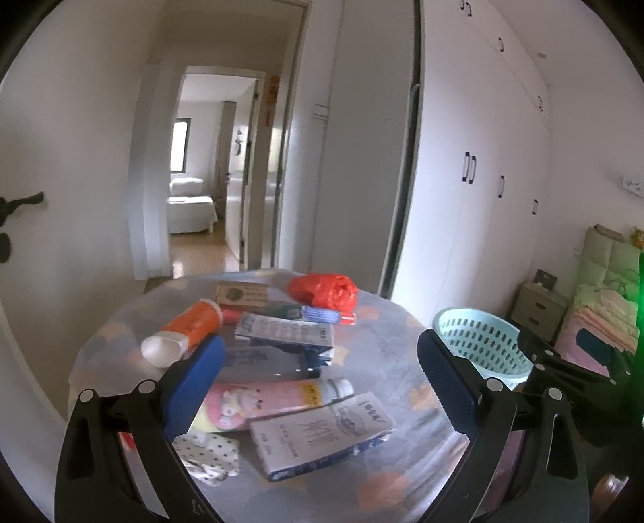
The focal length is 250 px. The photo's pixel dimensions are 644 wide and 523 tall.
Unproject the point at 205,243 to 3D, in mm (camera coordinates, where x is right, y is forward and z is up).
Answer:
(-1560, 3043, 307)

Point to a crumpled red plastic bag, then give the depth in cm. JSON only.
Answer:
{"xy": [324, 291], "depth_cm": 42.9}

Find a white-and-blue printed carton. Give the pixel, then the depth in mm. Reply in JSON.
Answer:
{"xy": [322, 435], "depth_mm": 185}

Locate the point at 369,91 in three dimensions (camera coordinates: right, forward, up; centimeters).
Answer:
(18.3, 77.2, 68.2)

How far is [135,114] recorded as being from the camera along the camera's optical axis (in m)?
1.34

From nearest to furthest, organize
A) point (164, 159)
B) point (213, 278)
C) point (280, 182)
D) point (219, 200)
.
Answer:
point (213, 278), point (280, 182), point (164, 159), point (219, 200)

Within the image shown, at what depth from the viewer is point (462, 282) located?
1080 mm

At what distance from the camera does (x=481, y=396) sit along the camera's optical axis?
0.198 feet

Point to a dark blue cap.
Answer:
(325, 360)

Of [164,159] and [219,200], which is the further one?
[219,200]

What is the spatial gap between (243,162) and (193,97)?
9.105 ft

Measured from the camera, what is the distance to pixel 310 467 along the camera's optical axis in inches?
6.59

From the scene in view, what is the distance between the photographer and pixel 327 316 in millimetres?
340

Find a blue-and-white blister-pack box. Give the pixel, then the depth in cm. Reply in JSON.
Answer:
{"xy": [286, 332], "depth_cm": 32.1}

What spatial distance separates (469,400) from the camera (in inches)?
2.42

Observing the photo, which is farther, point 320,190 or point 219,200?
point 219,200

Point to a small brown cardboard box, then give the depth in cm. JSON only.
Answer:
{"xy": [242, 294], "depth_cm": 37.5}

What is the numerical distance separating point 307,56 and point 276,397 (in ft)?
4.35

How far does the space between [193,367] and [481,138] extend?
3.838 feet

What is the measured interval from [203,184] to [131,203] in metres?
2.62

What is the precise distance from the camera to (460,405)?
6.5 centimetres

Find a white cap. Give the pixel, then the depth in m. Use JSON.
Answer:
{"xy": [343, 388], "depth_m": 0.236}

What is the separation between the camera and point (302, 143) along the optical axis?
3.490 feet
